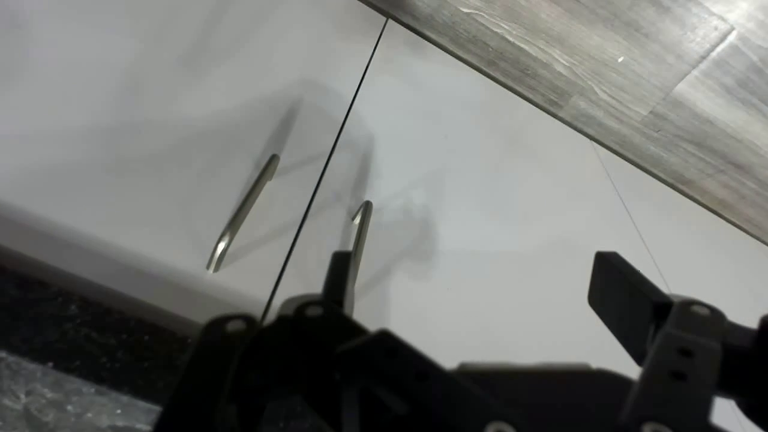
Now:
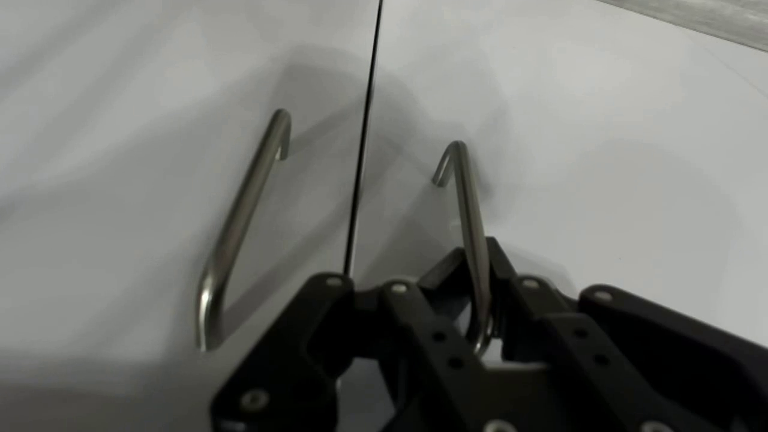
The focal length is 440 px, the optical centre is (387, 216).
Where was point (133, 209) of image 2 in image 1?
[181, 190]
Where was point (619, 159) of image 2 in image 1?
[488, 230]
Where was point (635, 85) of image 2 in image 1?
[530, 182]
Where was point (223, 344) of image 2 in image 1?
[219, 271]
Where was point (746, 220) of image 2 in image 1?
[554, 287]
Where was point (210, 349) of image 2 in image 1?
[213, 272]
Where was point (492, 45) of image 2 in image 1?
[436, 128]
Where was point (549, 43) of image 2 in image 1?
[480, 136]
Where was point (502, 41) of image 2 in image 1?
[444, 127]
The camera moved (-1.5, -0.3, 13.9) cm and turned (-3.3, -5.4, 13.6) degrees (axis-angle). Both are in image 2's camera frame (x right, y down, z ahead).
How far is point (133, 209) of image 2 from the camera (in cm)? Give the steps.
In image 1: (181, 190)
Lens distortion: small
Corrected for the turn = (181, 190) rotated by (3.3, 5.4, -13.6) degrees = (226, 209)
Disparity in x = 226 - 133 = 93 px
Pixels from centre = 226 - 387 = -161 px
Depth = (focal length · move right - pixels from centre · move ahead) / disparity = (440 · (-1.5) - (-161) · 13.9) / 93 = (-660 - (-2237.9)) / 93 = 1577.9 / 93 = 17.0 cm
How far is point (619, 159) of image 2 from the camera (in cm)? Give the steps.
In image 1: (488, 230)
Lens distortion: small
Corrected for the turn = (488, 230) rotated by (3.3, 5.4, -13.6) degrees = (530, 175)
Disparity in x = 530 - 619 = -89 px
Pixels from centre = 530 - 387 = 143 px
Depth = (focal length · move right - pixels from centre · move ahead) / disparity = (440 · (-1.5) - 143 · 13.9) / (-89) = (-660 - 1987.7) / (-89) = -2647.7 / (-89) = 29.7 cm
